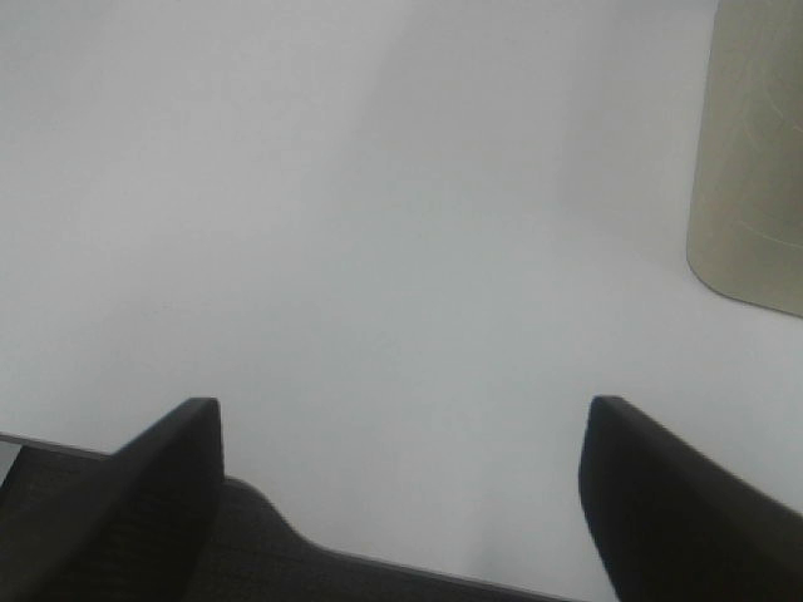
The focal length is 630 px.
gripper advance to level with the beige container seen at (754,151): 21.2 cm.
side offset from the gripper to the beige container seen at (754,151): Right 17.9 cm.
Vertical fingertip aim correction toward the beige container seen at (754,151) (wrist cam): Up.
